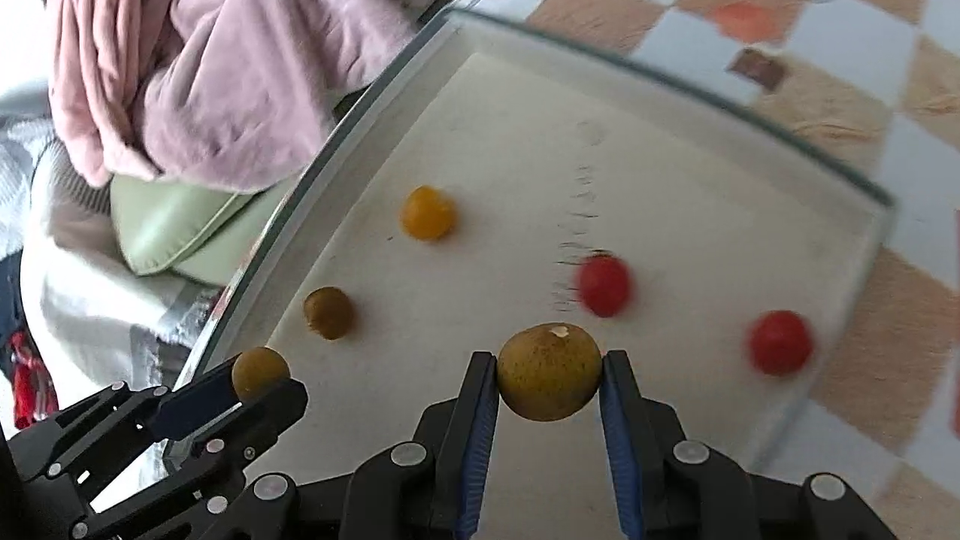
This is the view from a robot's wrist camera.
[request] Coming at the speckled brown fruit at (330, 312) from the same side as the yellow-green fruit at (547, 369): is that the right or left in the camera image?
[reply] right
[request] If the speckled brown fruit at (330, 312) were slid sideways to the nearer side edge of the photo, which edge would it reach, right or left?
[reply] left
[request] Were the two exactly the same model, which would appear tinier in this gripper's view, the speckled brown fruit at (330, 312) or the yellow-green fruit at (547, 369)?
[reply] the speckled brown fruit
[request] If the camera may only move in a straight line, which of the speckled brown fruit at (330, 312) or the yellow-green fruit at (547, 369) is the shorter trip to bump?
[reply] the yellow-green fruit
